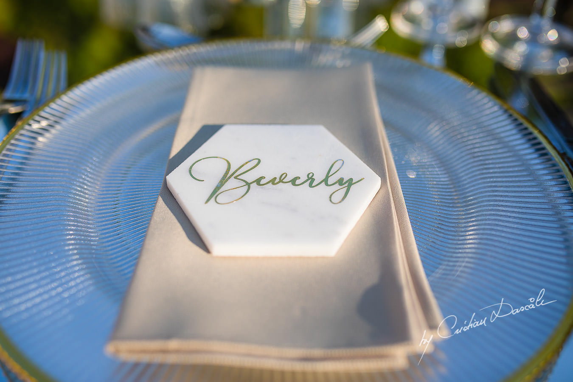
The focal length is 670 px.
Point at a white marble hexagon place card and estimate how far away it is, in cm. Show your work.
Location: (273, 191)
Edge pixels: (170, 189), (376, 191)
Apparent span = sqrt((376 - 170)^2 + (191 - 189)^2) = 206 px
Actual span: about 9.6 cm
Distance = focal length * actual span / apparent span = 670 * 9.6 / 206 = 31.2 cm
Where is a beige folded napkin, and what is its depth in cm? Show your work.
Location: (281, 291)
Edge pixels: (244, 365), (338, 69)
Apparent span = sqrt((338 - 244)^2 + (365 - 69)^2) = 311 px
Actual span: about 12.9 cm
Distance = focal length * actual span / apparent span = 670 * 12.9 / 311 = 27.8 cm
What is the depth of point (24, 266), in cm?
29.2
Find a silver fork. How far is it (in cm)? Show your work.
Location: (50, 80)
Edge pixels: (21, 118), (64, 51)
Apparent span = sqrt((64 - 21)^2 + (118 - 51)^2) = 80 px
Actual span: about 5.4 cm
Distance = focal length * actual span / apparent span = 670 * 5.4 / 80 = 45.2 cm
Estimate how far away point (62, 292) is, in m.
0.284
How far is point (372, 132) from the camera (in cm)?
35.7
